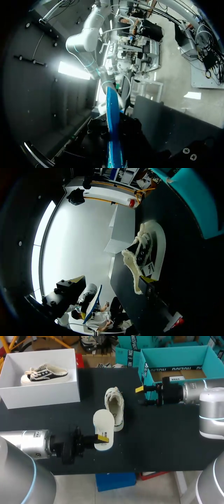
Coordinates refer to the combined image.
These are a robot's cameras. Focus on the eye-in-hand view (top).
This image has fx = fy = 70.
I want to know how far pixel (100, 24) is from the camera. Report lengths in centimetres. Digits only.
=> 32.1
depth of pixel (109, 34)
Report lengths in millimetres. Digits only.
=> 4654
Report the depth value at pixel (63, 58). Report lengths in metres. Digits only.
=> 2.110
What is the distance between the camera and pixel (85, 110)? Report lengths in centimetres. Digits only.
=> 477.9
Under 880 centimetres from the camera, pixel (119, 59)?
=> Yes.
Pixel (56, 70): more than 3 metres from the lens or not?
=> No.
